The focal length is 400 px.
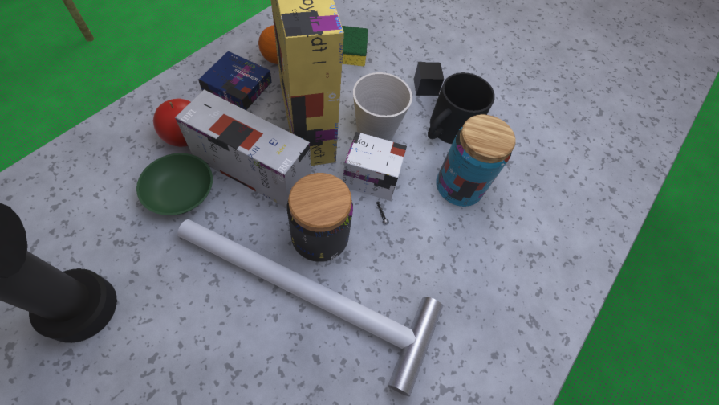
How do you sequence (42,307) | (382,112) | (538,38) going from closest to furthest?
(42,307) < (382,112) < (538,38)

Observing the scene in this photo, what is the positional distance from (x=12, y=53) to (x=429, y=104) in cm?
161.7

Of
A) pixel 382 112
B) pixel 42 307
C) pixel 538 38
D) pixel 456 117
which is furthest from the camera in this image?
pixel 538 38

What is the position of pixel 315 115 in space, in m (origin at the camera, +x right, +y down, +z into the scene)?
(-0.054, -0.108, 0.500)

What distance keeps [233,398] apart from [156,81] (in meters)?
0.494

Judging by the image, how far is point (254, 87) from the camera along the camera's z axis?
62.7 centimetres

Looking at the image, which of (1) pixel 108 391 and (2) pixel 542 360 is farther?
(2) pixel 542 360

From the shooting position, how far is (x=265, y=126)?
1.675ft

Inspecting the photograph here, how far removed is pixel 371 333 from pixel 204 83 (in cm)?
44.8

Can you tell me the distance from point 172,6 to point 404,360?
68.54 inches

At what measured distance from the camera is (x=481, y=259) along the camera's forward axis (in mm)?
547

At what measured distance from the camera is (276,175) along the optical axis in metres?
0.493

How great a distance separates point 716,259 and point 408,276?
1.329 metres

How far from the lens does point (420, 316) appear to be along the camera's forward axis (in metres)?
0.480

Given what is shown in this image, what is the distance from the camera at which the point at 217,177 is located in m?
0.572

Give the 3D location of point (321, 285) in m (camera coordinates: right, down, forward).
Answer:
(-0.046, 0.101, 0.490)

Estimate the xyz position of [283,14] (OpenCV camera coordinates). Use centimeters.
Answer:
(-7.7, -19.1, 40.8)

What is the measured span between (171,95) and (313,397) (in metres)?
0.495

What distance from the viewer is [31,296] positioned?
0.368 metres

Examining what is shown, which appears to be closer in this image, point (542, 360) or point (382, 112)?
point (542, 360)

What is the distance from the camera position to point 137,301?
482 mm

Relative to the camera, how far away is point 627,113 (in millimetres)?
705
